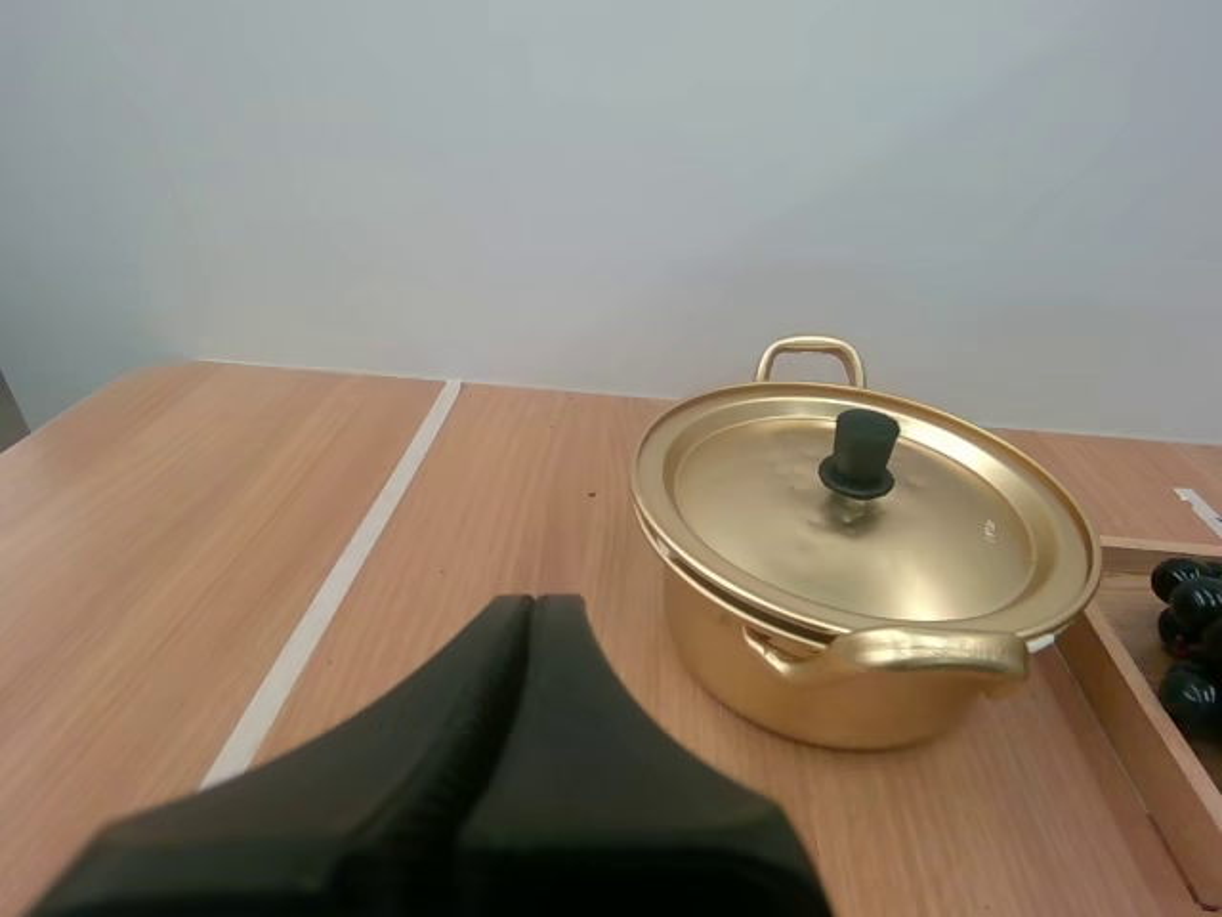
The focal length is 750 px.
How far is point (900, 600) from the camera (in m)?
0.235
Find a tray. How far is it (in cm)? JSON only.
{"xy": [1114, 654], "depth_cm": 28.4}
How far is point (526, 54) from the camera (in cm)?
39.6
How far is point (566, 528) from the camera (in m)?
0.374
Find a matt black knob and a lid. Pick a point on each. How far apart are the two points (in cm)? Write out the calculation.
Matt black knob: at (854, 472), depth ≈ 27.5 cm
Lid: at (902, 514), depth ≈ 27.0 cm
Difference across the image ≈ 2.2 cm
Depth difference = 27.5 - 27.0 = 0.5 cm
Total distance = sqrt(difference across the image^2 + depth difference^2) = sqrt(2.2^2 + 0.5^2) = 2.3 cm
